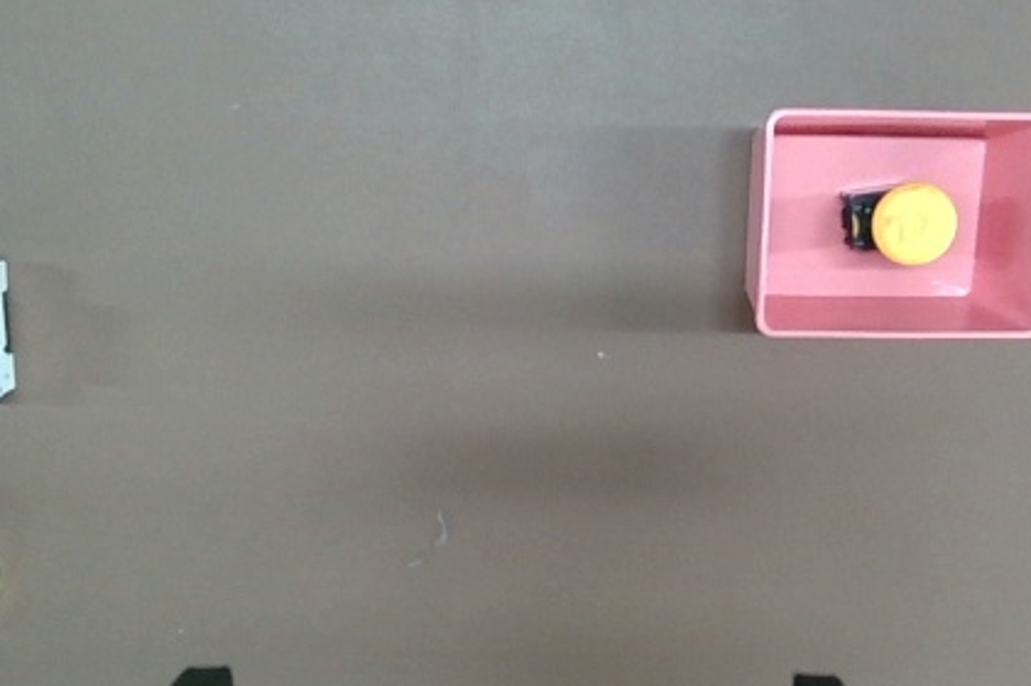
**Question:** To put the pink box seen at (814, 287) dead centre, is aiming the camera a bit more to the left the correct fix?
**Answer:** No

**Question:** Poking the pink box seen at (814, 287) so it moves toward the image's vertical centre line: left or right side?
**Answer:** Right

